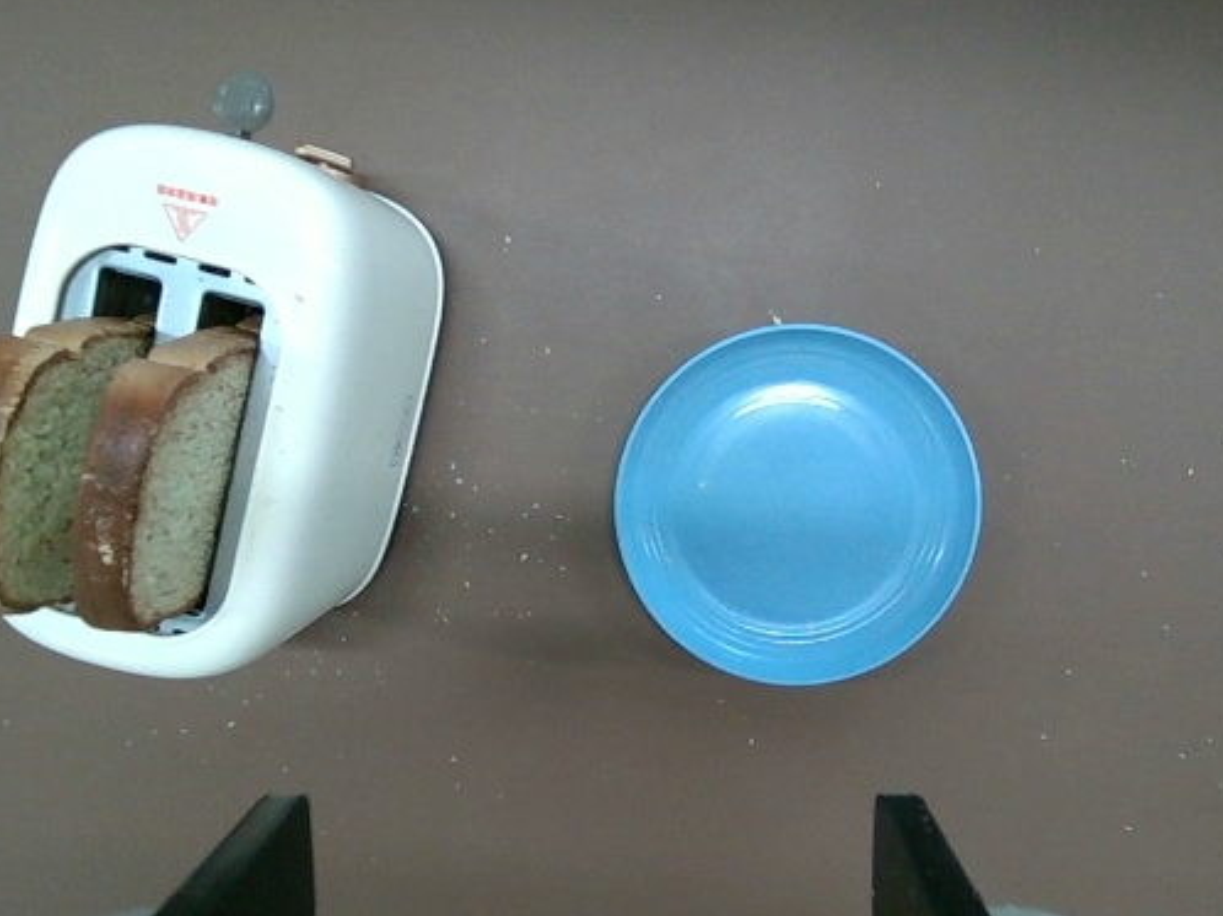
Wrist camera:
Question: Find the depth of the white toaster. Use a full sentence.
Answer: The z-distance from the camera to the white toaster is 0.365 meters.

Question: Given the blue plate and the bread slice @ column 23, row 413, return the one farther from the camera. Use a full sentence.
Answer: Of the pair the blue plate and the bread slice @ column 23, row 413, the one farther out is the blue plate.

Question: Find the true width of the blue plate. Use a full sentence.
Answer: The span of the blue plate from edge to edge is 0.197 meters.

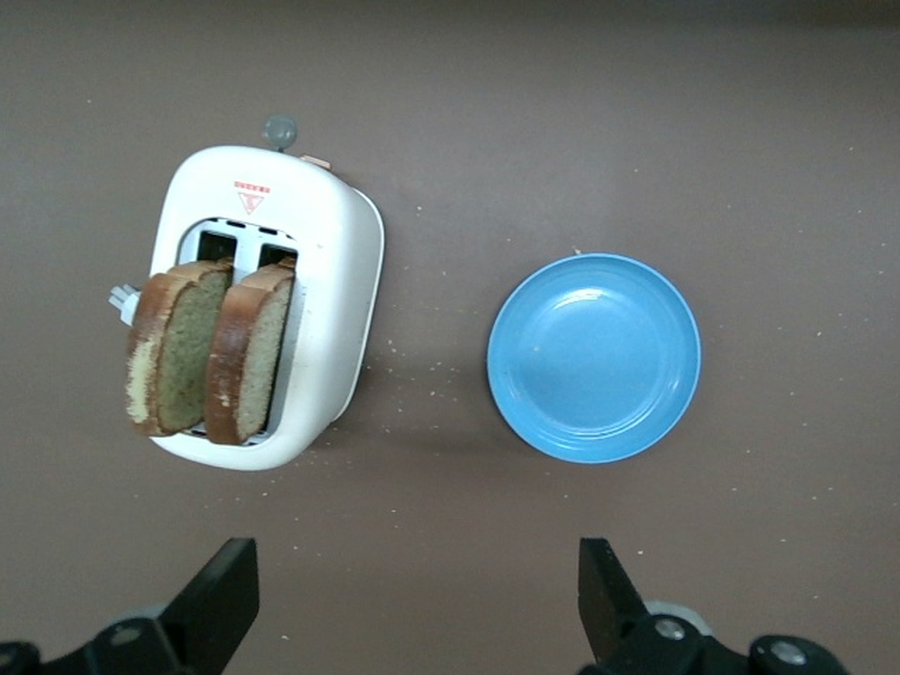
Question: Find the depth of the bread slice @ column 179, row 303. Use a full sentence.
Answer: The z-distance from the camera to the bread slice @ column 179, row 303 is 0.308 meters.

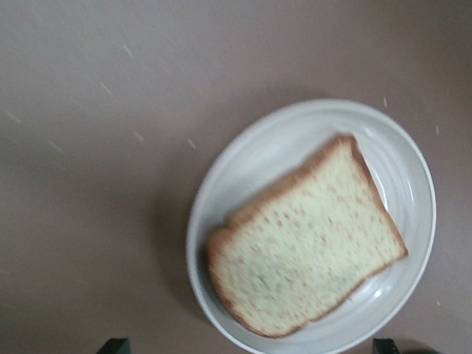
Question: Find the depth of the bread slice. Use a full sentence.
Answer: The z-distance from the camera to the bread slice is 0.290 meters.

